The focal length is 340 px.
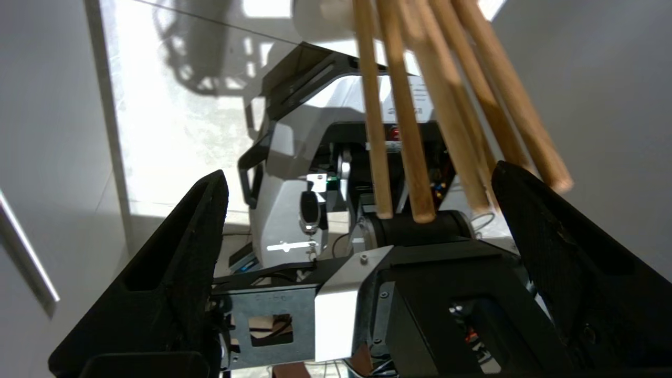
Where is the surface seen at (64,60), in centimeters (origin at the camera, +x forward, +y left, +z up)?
(50.9, 40.8, 20.3)

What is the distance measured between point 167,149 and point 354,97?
562 mm

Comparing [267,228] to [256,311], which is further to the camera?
[267,228]

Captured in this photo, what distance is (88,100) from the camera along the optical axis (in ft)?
2.037

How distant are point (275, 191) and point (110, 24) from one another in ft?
1.463

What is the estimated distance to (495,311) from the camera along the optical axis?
402mm

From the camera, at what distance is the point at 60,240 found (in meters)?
0.557

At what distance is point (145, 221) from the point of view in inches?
41.83

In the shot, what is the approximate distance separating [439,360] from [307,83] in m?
0.448

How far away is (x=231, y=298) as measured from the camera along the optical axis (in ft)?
1.297

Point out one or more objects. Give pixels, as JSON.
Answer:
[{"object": "chopsticks", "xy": [409, 120]}]

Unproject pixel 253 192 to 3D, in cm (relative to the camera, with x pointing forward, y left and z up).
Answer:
(74.1, 17.7, 0.2)

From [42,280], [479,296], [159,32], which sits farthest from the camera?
[159,32]

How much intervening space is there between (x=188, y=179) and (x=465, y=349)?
0.846m

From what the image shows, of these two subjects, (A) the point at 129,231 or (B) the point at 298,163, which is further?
(A) the point at 129,231

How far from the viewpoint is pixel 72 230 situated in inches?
23.91

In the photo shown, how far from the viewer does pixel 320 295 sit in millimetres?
401

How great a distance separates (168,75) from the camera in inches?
28.83
